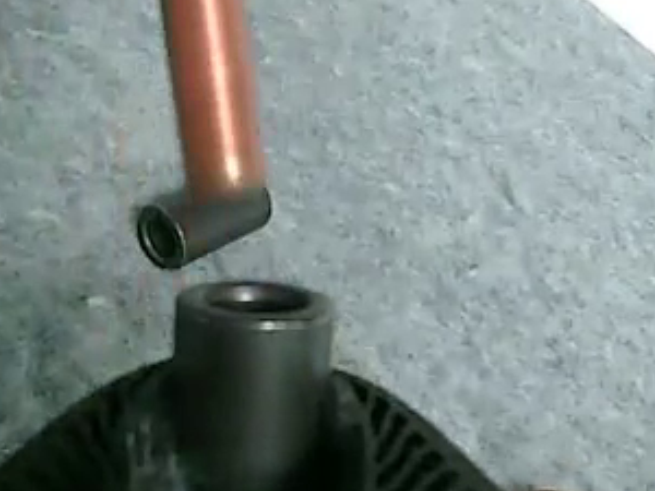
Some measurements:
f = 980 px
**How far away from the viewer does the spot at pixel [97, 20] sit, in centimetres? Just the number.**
29.4

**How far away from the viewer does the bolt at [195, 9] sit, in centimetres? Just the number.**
11.9

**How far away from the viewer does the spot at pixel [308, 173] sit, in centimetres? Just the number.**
29.5

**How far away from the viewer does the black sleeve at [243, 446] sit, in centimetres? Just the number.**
11.5

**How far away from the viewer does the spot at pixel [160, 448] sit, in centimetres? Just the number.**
11.4

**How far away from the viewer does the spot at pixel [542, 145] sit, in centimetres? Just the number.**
36.3

